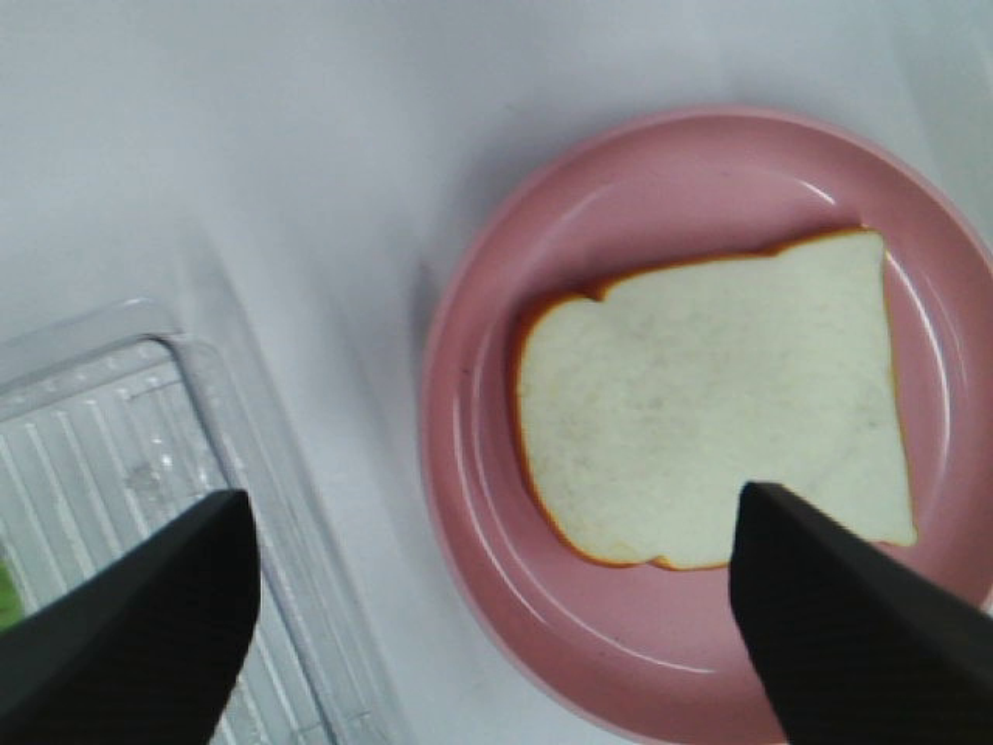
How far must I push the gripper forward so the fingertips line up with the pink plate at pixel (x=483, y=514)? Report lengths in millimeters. 124 millimeters
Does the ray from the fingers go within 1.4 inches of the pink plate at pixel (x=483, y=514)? no
